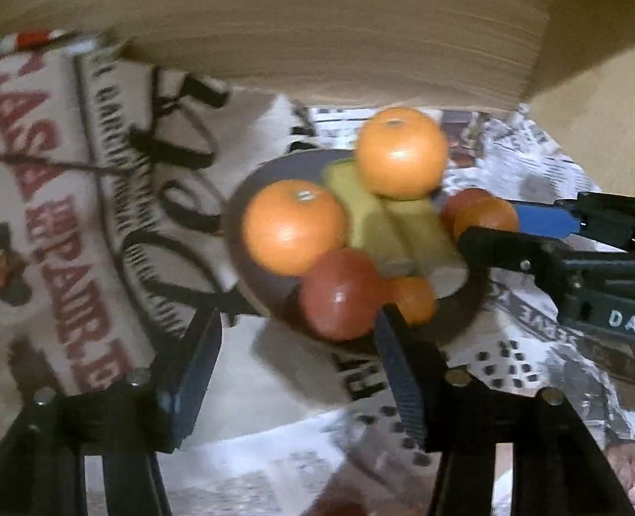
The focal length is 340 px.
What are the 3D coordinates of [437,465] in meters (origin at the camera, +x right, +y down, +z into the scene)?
(0.067, 0.116, 0.153)

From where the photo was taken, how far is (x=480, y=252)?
15.2 centimetres

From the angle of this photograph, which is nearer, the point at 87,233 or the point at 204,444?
the point at 204,444

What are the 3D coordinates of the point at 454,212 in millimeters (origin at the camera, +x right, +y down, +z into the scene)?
(96, -30, 222)

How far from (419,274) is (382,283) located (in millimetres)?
47

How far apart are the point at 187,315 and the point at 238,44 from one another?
0.23 m

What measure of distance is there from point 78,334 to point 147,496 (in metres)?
0.16

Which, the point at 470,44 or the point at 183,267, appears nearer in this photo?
the point at 183,267

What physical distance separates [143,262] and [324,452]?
0.16 m

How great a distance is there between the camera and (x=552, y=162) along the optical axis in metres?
0.37

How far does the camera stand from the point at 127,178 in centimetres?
18.1

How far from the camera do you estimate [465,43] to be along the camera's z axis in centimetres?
30.4

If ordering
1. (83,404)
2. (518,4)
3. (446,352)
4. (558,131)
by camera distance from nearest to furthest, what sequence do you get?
(83,404) → (446,352) → (518,4) → (558,131)

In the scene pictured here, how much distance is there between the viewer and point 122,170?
17.5 centimetres

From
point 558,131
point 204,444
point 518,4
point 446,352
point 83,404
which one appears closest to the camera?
point 83,404

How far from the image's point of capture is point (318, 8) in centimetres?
23.7

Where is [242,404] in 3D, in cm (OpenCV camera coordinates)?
(-3.9, 7.9, 16.5)

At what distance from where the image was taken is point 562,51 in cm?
29.6

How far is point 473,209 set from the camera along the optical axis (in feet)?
0.54

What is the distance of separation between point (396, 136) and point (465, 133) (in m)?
0.26

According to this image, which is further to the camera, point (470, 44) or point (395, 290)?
point (470, 44)

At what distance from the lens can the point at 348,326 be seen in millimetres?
162

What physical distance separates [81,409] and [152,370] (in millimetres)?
23
